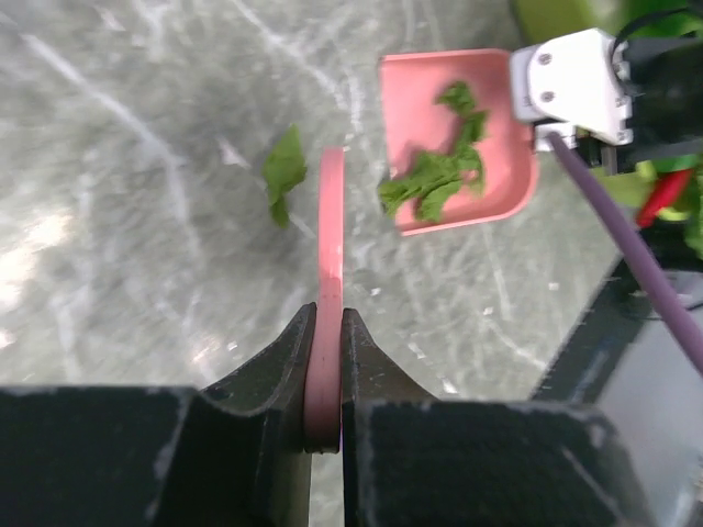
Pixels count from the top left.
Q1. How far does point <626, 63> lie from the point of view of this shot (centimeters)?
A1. roughly 25.1 centimeters

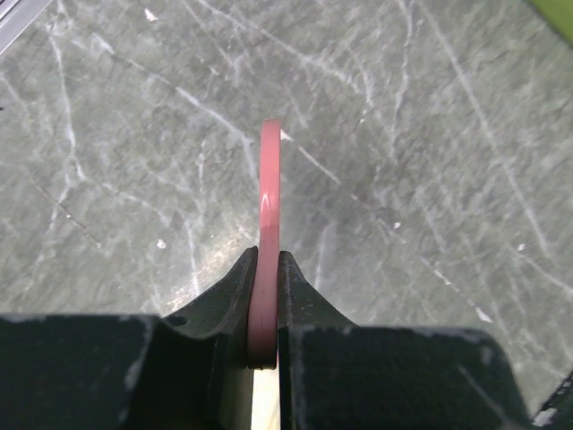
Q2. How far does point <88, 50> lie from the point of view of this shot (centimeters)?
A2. roughly 38.2 centimeters

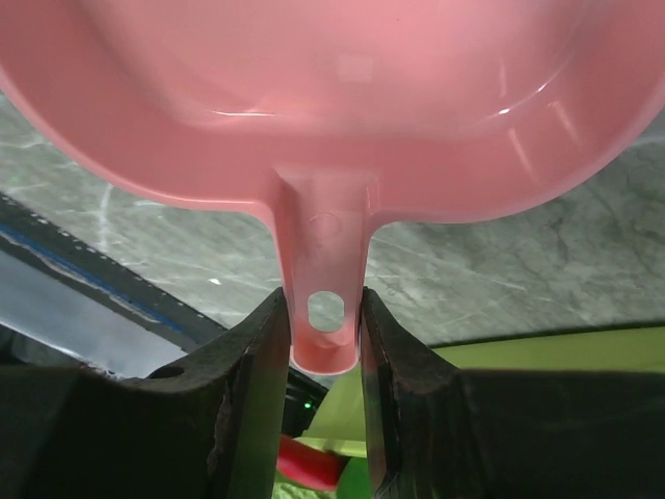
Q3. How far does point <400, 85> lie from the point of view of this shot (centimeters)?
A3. roughly 11.5 centimeters

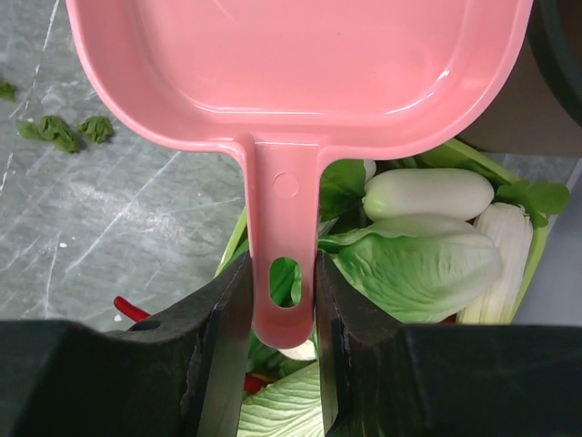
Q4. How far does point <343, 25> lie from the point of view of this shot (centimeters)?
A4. roughly 11.9 centimeters

